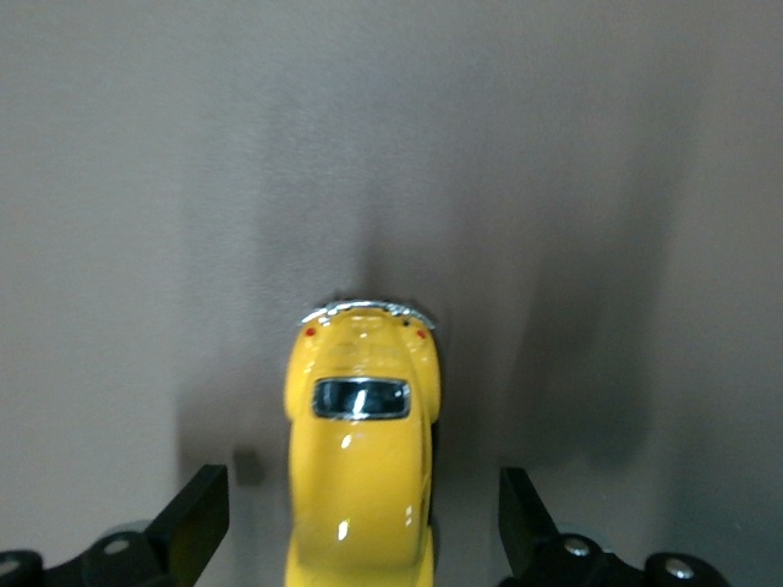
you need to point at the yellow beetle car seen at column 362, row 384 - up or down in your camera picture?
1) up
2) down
1) up
